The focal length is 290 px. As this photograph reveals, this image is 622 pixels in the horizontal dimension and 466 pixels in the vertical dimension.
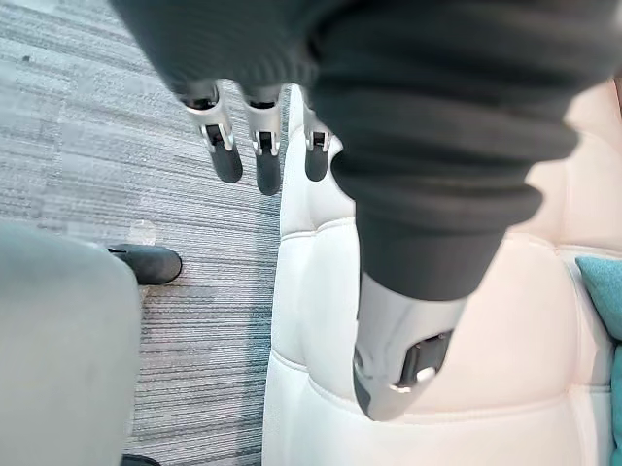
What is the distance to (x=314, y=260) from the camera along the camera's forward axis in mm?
429

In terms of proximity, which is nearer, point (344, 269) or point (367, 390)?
point (367, 390)

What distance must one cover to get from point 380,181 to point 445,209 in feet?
0.041

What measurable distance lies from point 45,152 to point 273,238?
0.398 metres

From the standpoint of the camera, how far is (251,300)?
1.892 feet

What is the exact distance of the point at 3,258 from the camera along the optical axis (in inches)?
4.58

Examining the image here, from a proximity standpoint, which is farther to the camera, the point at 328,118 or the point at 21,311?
the point at 21,311

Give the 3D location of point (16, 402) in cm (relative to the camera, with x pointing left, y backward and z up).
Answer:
(11.3, -10.7, -6.1)

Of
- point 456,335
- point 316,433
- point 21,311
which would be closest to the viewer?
point 21,311

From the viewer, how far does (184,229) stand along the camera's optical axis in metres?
0.545

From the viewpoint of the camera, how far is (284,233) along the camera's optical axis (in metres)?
0.552

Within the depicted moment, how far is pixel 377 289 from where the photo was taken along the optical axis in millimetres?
65

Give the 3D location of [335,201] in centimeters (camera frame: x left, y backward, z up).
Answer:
(-2.2, -41.0, 5.4)

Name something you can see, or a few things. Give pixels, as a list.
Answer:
- blue cushion (604, 292)

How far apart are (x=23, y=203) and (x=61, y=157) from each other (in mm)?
91

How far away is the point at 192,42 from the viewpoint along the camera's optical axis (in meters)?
0.065

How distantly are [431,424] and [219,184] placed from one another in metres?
0.514

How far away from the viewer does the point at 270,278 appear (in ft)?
1.962
